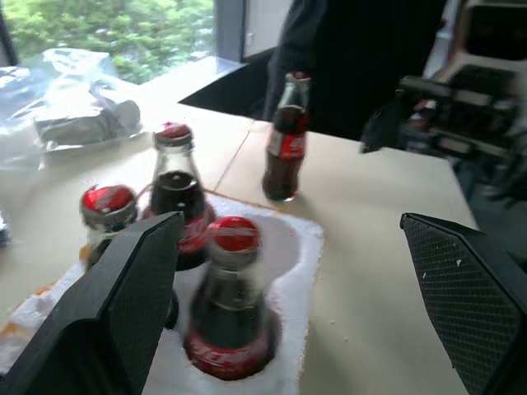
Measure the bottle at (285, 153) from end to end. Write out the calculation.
True span: about 17.2 cm
Endpoints: (279, 200), (296, 72)
Span in pixels = sqrt((296 - 279)^2 + (200 - 72)^2) = 129 px
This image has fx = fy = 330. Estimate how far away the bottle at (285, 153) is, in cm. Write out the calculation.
Distance = focal length * true span / span in pixels = 330 * 17.2 / 129 = 44.0 cm
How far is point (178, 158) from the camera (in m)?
0.241
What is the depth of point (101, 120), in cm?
51.7
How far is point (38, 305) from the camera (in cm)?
19.8
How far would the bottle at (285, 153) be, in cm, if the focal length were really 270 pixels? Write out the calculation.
Distance = focal length * true span / span in pixels = 270 * 17.2 / 129 = 36.0 cm
